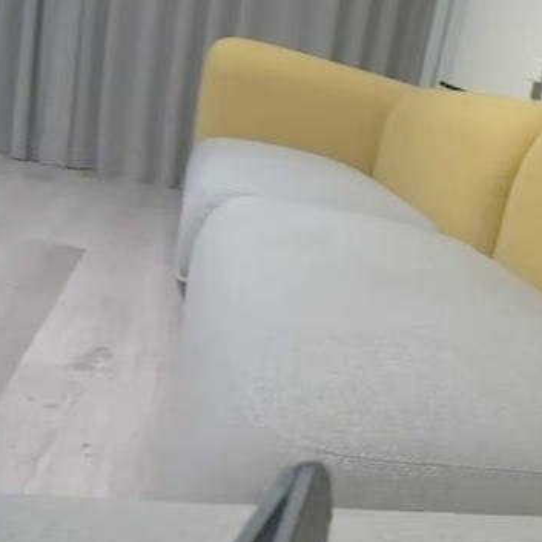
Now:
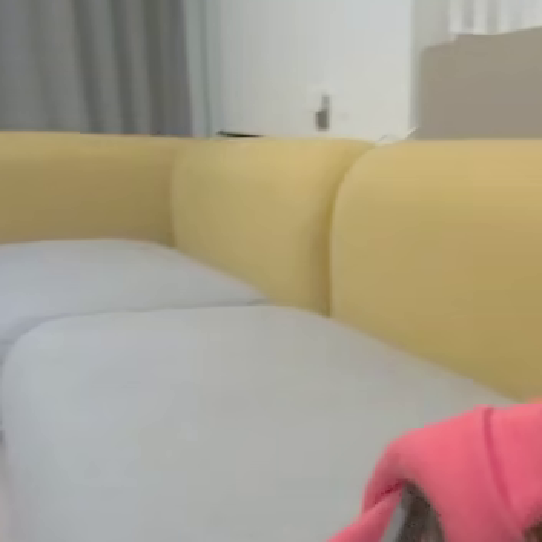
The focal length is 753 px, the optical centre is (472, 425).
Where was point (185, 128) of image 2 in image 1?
[413, 76]
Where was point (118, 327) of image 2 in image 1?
[305, 210]
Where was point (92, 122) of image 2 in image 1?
[335, 55]
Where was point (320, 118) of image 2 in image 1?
[535, 89]
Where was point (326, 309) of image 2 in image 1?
[489, 251]
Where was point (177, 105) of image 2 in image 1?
[412, 55]
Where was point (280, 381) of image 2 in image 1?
[425, 275]
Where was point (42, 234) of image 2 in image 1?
[264, 139]
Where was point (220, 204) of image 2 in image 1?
[422, 145]
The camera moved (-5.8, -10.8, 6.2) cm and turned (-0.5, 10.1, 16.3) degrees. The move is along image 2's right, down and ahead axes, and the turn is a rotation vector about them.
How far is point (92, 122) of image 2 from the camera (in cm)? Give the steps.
In image 1: (335, 55)
Lens distortion: too large to triangulate
Depth by eye ≈ 297.1 cm
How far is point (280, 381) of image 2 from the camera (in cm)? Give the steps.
In image 1: (425, 275)
Lens distortion: small
With the camera's turn undone = (425, 275) rotated by (0.5, -10.1, -16.3) degrees = (247, 302)
Disparity in y = 302 - 381 = -79 px
Pixels from centre = 302 - 425 = -123 px
Depth = (focal length * move down - pixels from centre * move ahead) / disparity = (753 * (-10.8) - (-123) * 6.2) / (-79) = (-8132.4 - (-762.6)) / (-79) = -7369.8 / (-79) = 93.3 cm
